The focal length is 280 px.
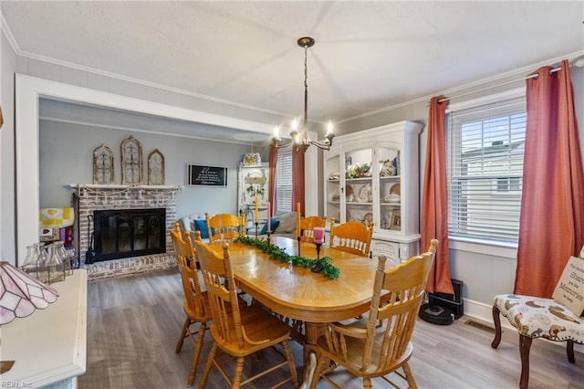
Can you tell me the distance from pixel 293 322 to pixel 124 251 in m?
3.58

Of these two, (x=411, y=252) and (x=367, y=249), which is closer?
(x=367, y=249)

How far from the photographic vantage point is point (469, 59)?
7.98 feet

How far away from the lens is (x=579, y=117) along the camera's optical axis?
7.72ft

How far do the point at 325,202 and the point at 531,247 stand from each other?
2.39 metres

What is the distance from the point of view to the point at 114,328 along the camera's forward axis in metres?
2.75

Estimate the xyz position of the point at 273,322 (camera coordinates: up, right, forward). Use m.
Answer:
(-0.84, -0.12, 1.84)

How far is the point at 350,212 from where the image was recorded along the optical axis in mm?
3852

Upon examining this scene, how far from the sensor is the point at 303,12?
1768mm

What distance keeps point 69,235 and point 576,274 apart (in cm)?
598

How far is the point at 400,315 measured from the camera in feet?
4.38

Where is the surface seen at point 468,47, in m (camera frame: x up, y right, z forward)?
(1.16, 1.38, 2.21)

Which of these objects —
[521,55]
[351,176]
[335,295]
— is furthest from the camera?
[351,176]

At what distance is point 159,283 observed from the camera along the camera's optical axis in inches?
163

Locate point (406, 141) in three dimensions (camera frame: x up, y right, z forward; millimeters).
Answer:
(600, 1309, 3225)

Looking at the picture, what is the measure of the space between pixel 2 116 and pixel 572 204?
4171 mm

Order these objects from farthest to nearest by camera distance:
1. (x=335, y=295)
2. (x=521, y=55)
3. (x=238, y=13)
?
(x=521, y=55), (x=238, y=13), (x=335, y=295)

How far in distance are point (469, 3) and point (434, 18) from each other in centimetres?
20

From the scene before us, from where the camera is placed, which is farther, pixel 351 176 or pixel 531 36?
pixel 351 176

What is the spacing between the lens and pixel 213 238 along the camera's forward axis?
3102mm

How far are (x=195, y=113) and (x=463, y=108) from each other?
295 cm

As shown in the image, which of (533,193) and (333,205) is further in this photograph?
(333,205)

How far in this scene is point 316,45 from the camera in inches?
85.5
